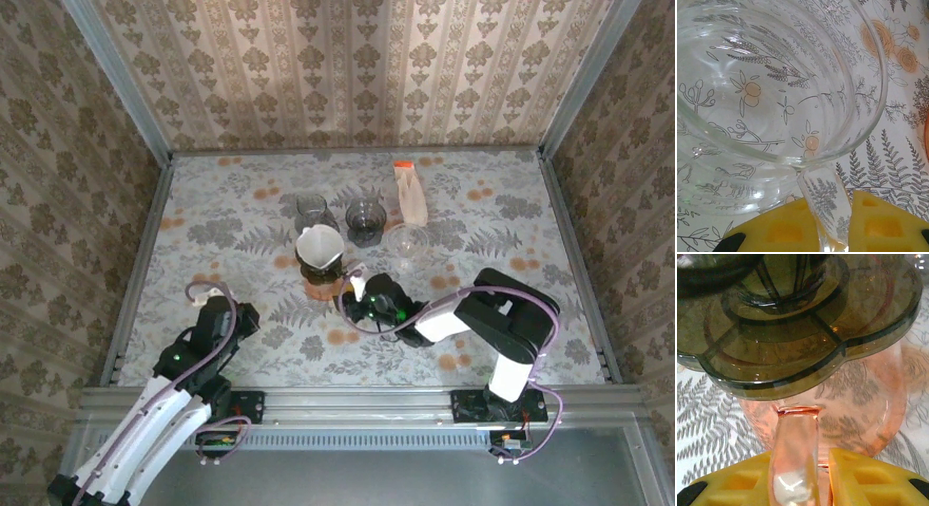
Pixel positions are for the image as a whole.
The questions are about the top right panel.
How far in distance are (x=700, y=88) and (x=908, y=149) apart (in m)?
0.182

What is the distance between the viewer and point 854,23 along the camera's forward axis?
21.4cm

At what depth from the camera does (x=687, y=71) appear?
15.1 cm

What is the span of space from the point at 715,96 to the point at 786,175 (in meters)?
0.068

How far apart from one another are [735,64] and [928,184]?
203mm

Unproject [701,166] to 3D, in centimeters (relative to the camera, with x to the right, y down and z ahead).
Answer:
(-5.9, 2.4, 14.4)

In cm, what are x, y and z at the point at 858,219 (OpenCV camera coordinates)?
(1.7, 2.8, 6.9)

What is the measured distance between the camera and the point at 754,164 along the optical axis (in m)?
0.154

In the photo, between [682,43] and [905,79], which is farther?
[905,79]

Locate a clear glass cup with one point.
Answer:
[761, 77]

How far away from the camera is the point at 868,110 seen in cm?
20.0

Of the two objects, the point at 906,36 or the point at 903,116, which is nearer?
the point at 903,116

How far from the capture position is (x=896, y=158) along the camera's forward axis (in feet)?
0.677

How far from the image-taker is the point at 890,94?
21.8 centimetres

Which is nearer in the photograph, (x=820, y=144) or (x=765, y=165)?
(x=765, y=165)

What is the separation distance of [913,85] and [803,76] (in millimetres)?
126

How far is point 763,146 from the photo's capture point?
162 mm

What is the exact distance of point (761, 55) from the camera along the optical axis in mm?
172
